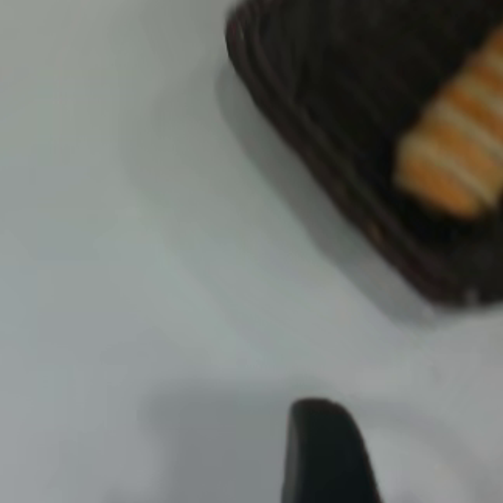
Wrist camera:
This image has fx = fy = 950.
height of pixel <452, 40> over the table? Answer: It's 2 centimeters up.
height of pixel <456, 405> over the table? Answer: Its height is 0 centimeters.
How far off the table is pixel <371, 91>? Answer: Its height is 2 centimeters.
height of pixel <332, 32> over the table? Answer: Its height is 3 centimeters.
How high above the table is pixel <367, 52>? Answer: It's 2 centimeters up.
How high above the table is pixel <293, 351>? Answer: Its height is 0 centimeters.
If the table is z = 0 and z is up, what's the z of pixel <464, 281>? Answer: It's 9 centimeters up.
